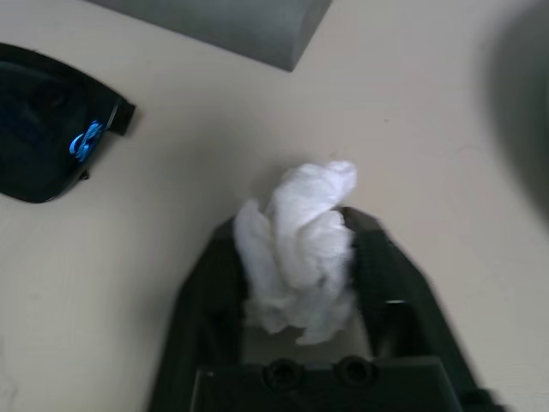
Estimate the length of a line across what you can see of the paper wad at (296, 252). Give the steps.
Real size ~ 3.2 cm
Endpoints: (237, 252), (352, 253)
Size in pixels = sqrt((352 - 237)**2 + (253 - 252)**2) = 115 px
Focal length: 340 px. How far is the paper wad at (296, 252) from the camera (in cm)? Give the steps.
Distance from the camera = focal length * real size / size in pixels = 340 * 3.2 / 115 = 9.5 cm
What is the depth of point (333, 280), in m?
0.088
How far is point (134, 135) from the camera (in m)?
0.139
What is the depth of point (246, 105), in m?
0.146
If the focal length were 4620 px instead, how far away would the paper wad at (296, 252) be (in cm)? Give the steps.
Distance from the camera = focal length * real size / size in pixels = 4620 * 3.2 / 115 = 128.6 cm
